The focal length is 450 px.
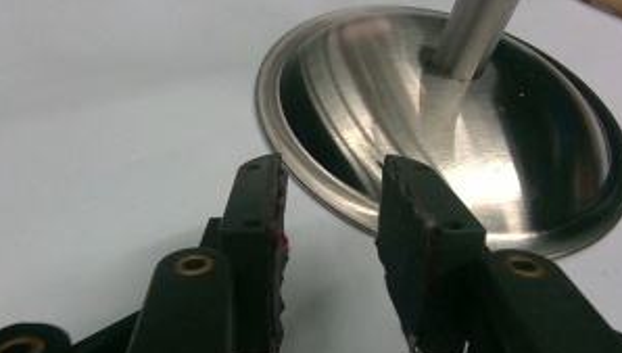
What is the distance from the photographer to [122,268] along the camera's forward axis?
0.123 meters

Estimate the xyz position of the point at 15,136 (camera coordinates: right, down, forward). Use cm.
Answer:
(-10.1, -1.4, 14.9)

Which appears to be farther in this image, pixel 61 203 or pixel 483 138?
pixel 483 138

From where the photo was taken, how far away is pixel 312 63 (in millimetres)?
188

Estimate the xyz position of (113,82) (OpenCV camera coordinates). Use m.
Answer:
(-0.077, -0.037, 0.173)

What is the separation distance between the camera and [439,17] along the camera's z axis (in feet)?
0.734

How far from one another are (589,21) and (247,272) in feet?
0.859

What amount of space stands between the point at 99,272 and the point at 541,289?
0.352 feet

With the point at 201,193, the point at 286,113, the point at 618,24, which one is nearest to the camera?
the point at 201,193

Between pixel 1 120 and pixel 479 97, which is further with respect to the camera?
pixel 479 97

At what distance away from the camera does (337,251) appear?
0.446ft

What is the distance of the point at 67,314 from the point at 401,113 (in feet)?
0.421

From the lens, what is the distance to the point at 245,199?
0.274ft

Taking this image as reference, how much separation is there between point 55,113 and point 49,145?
0.016 metres

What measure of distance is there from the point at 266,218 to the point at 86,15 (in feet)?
0.576

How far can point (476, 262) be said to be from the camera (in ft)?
0.246

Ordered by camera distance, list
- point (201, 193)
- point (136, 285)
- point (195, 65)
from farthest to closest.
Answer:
point (195, 65) > point (201, 193) > point (136, 285)

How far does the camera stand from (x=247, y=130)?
0.542ft

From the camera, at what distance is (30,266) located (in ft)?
0.393

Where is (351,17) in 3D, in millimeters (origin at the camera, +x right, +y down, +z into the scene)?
(19, -75, 216)

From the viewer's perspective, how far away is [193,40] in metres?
0.198

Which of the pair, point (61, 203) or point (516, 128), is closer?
point (61, 203)
